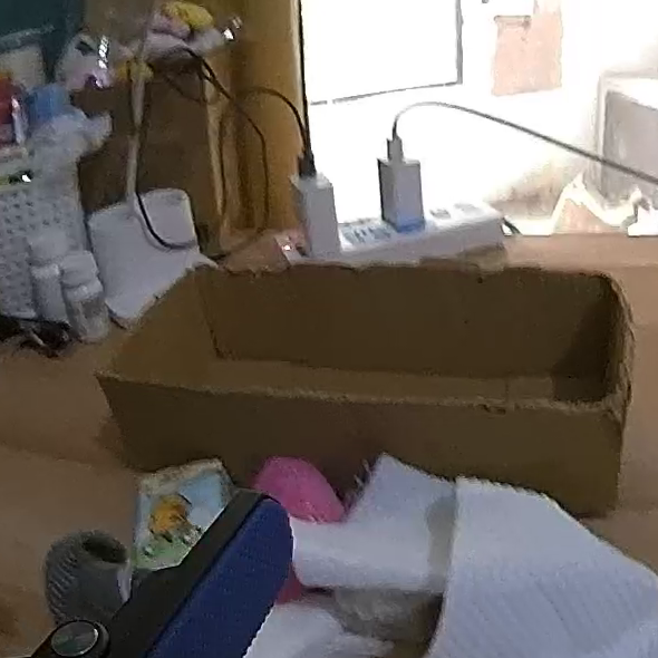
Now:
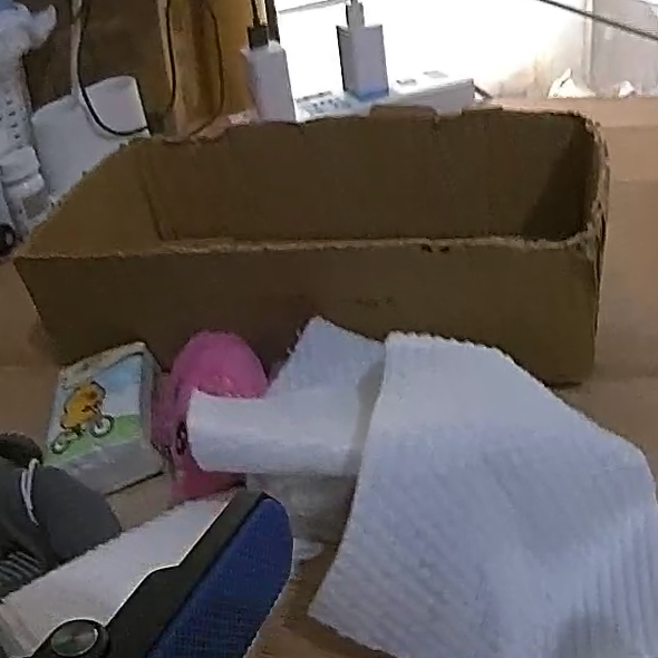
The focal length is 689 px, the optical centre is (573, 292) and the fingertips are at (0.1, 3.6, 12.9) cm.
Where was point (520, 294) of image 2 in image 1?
[560, 446]
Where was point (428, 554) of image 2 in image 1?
[492, 655]
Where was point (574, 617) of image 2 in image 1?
out of view
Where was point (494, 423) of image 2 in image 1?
[544, 555]
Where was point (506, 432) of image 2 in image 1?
[553, 562]
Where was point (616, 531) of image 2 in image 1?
[636, 638]
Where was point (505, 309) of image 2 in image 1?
[547, 456]
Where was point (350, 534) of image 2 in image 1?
[437, 641]
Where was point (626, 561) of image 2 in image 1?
out of view
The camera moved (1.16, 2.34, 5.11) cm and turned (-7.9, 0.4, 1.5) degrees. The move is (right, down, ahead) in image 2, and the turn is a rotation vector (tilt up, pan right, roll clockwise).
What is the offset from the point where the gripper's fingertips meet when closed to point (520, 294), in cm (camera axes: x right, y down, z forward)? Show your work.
Same point in image 1: (560, 446)
Lens distortion: small
Without the rotation = (560, 446) rotated by (7.9, -0.4, -1.5) degrees = (558, 349)
Parallax in y = 349 - 294 = 55 px
Pixels from centre = 349 - 292 = 57 px
Depth = (focal length × move down - pixels from centre × move ahead) / parallax = (689 × 2.34 - 57 × 5.11) / 55 = (1612.26 - 291.27) / 55 = 1320.99 / 55 = 24.0 cm
Right of the camera = (x - centre x) × depth / focal length = (520 - 573) × 24.0 / 689 = -1.8 cm
Down from the camera = (y - centre y) × depth / focal length = (294 - 292) × 24.0 / 689 = 0.1 cm
Offset = (right, down, depth) - fingertips = (-1.8, 0.1, 24.0) - (0.1, 3.6, 12.9) = (-1.9, -3.5, 11.1) cm
Between the fingers? no
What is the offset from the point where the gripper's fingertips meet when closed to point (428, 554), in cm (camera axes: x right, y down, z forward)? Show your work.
Same point in image 1: (492, 655)
Lens distortion: large, but it has little effect on this depth
Without the rotation = (492, 655) rotated by (7.9, -0.4, -1.5) degrees = (500, 543)
Parallax in x = 500 - 428 = 72 px
Pixels from centre = 500 - 573 = -73 px
Depth = (focal length × move right - pixels from centre × move ahead) / parallax = (689 × 1.16 - (-73) × 5.11) / 72 = (799.24 - (-373.03)) / 72 = 1172.27 / 72 = 16.3 cm
Right of the camera ≈ -3.7 cm
Down from the camera ≈ 6.6 cm
Offset = (right, down, depth) - fingertips = (-3.7, 6.6, 16.3) - (0.1, 3.6, 12.9) = (-3.8, 3.0, 3.4) cm
Between the fingers? no
